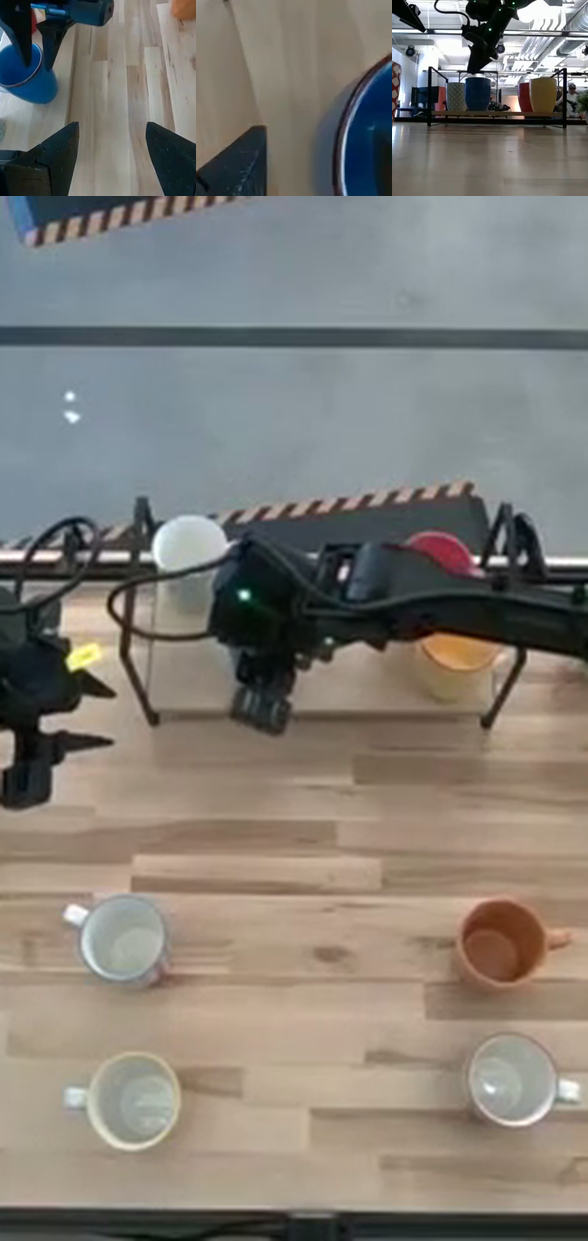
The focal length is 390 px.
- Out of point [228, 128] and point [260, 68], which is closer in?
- Point [260, 68] is the nearer one.
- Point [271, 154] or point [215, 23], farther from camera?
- The farther one is point [215, 23].
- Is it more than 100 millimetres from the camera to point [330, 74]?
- yes
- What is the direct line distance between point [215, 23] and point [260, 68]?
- 68 millimetres
